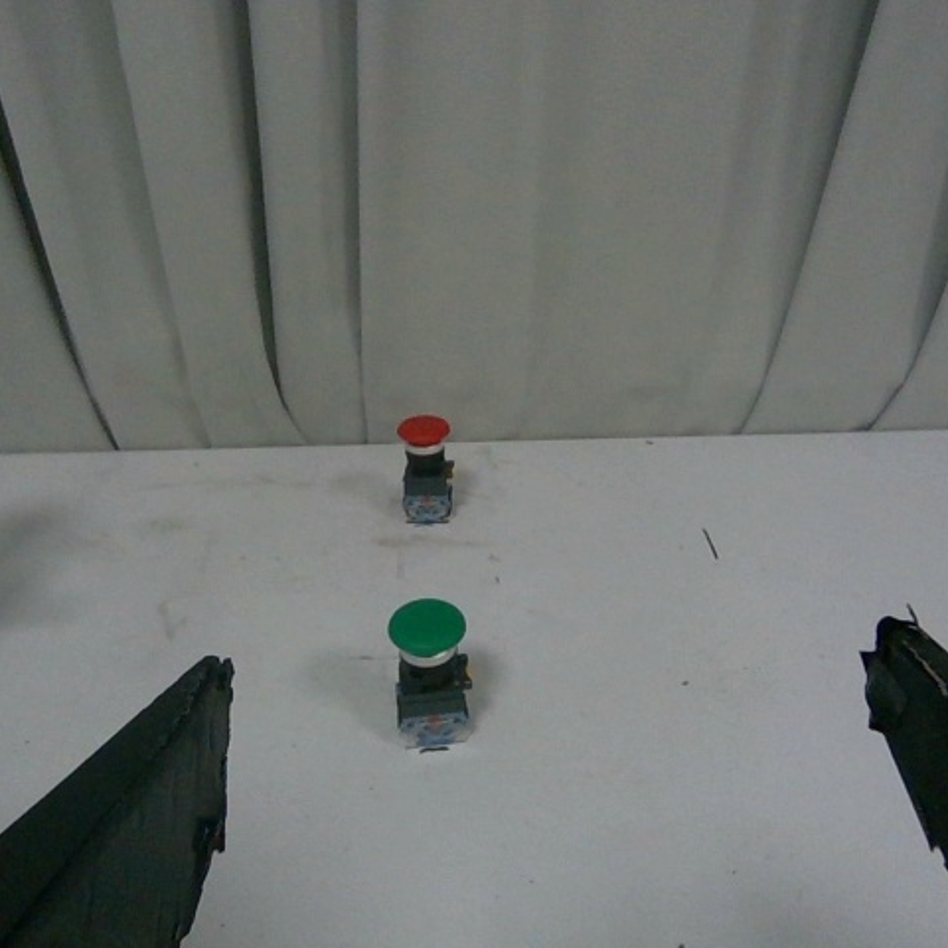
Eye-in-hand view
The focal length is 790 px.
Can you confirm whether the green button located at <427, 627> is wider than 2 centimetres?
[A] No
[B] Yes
B
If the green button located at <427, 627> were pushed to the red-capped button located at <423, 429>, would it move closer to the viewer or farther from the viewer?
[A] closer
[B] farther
B
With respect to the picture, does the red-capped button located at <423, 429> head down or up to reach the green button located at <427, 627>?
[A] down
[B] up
A
